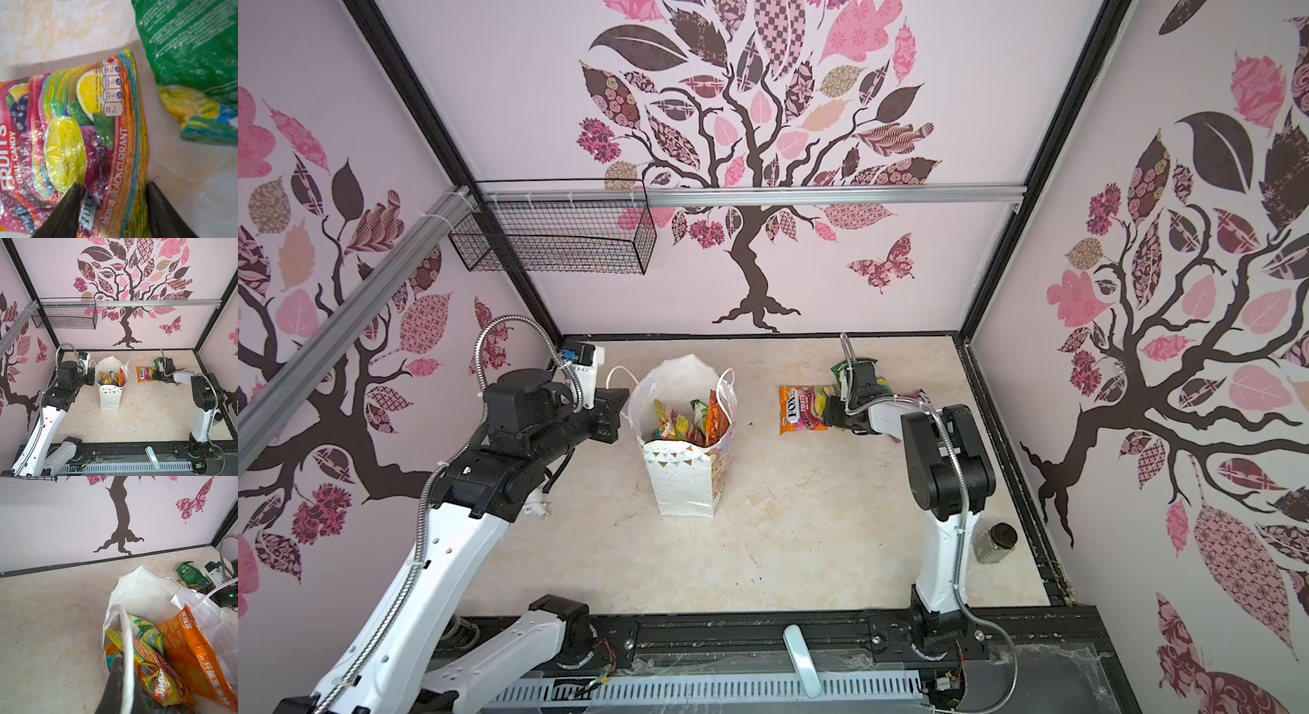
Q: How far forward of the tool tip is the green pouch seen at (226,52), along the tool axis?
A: 8 millimetres.
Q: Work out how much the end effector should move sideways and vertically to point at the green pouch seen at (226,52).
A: Right 54 millimetres / up 84 millimetres.
